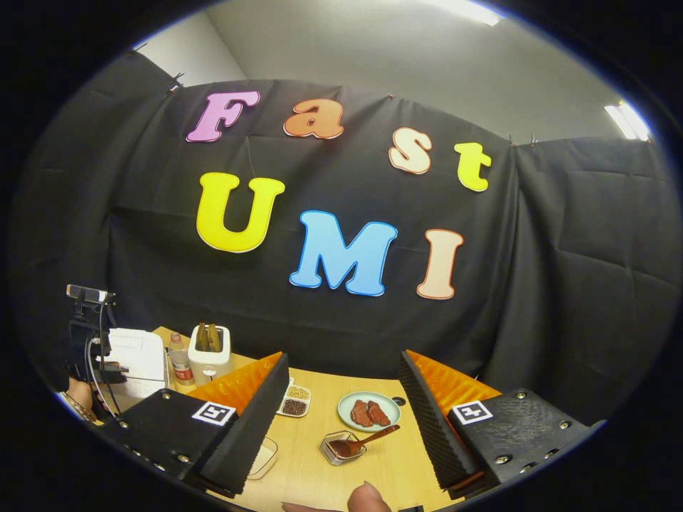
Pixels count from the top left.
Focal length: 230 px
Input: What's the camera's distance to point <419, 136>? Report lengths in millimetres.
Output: About 772 mm.
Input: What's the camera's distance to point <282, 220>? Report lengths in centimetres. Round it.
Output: About 75 cm.
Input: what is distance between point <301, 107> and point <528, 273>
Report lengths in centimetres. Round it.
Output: About 120 cm.
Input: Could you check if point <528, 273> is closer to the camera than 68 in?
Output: Yes.
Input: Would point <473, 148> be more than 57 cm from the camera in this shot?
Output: Yes.
